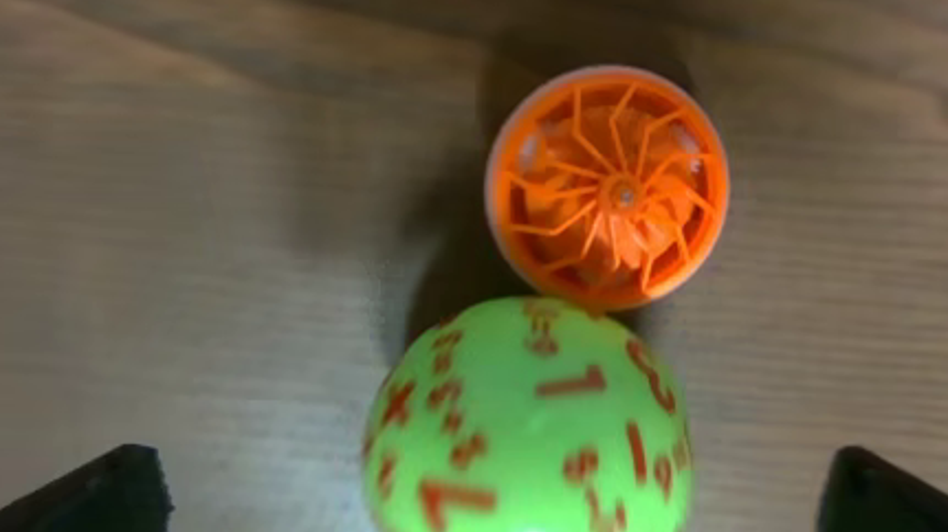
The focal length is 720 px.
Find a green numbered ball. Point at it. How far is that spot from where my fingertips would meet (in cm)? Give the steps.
Where the fingertips would meet: pixel (472, 486), depth: about 9.5 cm
Green numbered ball: pixel (526, 440), depth: about 11.7 cm
Forward = object depth - fingertip depth = 11.7 - 9.5 = 2.2 cm
Right of the fingertips: about 0.9 cm
Down from the fingertips: about 0.0 cm
Distance = sqrt(forward^2 + right^2 + down^2) = sqrt(2.2^2 + 0.9^2 + 0.0^2) = 2.4 cm
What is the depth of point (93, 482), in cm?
8.1
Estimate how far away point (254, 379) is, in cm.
17.8
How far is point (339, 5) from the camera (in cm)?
16.6
